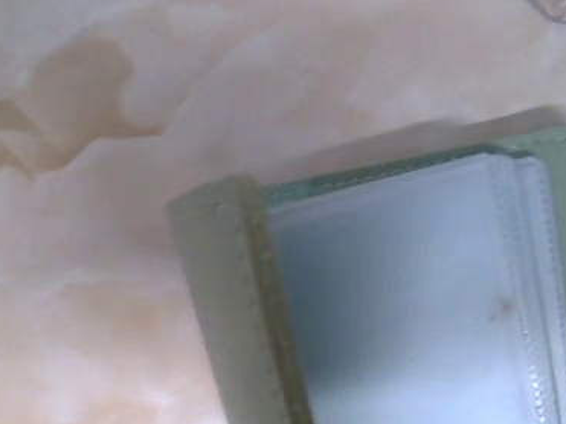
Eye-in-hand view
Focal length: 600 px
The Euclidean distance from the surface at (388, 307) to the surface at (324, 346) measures 0.016 m.
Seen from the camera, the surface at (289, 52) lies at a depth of 0.140 m.
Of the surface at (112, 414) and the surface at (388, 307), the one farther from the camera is the surface at (112, 414).
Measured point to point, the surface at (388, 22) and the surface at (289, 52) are 0.022 m apart.
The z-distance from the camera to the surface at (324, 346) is 0.128 m.
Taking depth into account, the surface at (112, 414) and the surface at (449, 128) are 0.109 m apart.
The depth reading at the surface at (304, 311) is 0.129 m.
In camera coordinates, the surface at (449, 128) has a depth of 0.139 m.
